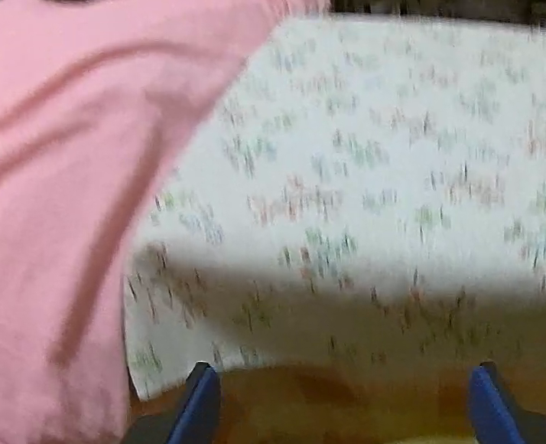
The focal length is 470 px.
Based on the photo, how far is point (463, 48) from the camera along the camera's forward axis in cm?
51.7

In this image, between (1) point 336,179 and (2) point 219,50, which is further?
(2) point 219,50

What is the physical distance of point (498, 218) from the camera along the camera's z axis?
0.875 ft

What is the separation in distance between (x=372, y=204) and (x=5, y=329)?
22.6 centimetres

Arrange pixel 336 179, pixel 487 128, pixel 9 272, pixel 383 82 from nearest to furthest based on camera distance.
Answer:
pixel 9 272
pixel 336 179
pixel 487 128
pixel 383 82

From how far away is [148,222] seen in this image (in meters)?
0.29

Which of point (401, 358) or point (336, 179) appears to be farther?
point (336, 179)

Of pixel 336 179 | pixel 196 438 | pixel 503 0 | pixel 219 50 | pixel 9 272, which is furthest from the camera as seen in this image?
pixel 503 0

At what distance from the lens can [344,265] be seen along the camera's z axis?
0.845 ft

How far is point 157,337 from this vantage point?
27.8 centimetres

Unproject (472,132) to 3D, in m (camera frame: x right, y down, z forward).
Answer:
(0.160, -0.075, 0.353)

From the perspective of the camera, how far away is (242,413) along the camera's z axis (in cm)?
38.3

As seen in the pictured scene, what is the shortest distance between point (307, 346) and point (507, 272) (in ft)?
0.43

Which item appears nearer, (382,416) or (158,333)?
(158,333)

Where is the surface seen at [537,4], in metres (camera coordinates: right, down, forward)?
(0.997, -0.877, 1.494)

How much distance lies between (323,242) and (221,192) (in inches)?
3.23

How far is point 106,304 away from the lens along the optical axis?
26.1cm

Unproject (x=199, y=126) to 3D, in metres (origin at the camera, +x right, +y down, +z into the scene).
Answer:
(-0.064, -0.081, 0.394)

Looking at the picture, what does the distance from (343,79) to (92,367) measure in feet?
1.14

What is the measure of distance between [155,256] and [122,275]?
0.078ft

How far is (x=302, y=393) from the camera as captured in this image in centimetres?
37.1

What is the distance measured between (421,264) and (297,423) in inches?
9.34

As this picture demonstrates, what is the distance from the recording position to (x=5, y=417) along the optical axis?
0.613ft
